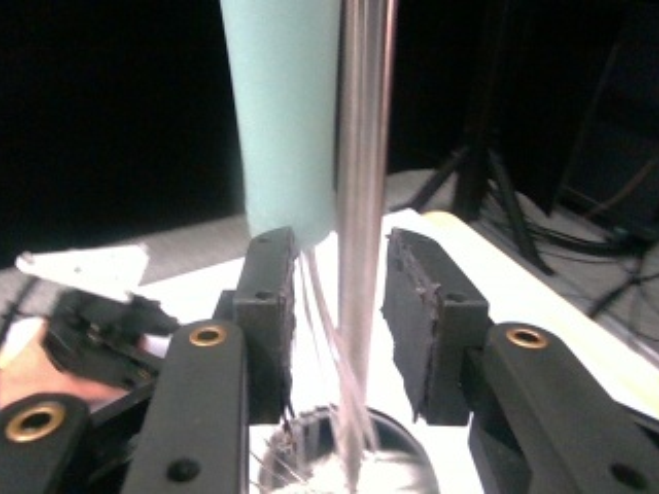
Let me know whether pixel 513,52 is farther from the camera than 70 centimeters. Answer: yep
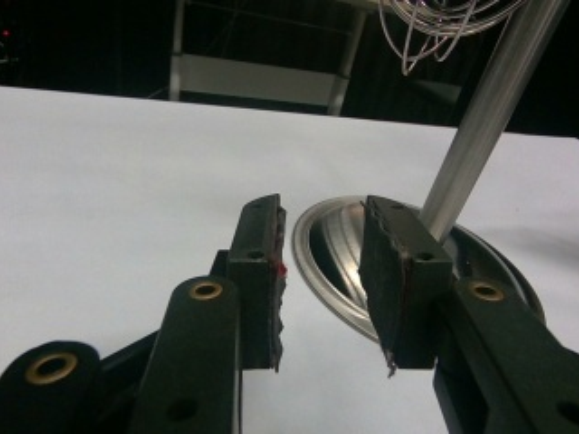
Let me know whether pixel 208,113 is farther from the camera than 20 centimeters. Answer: yep
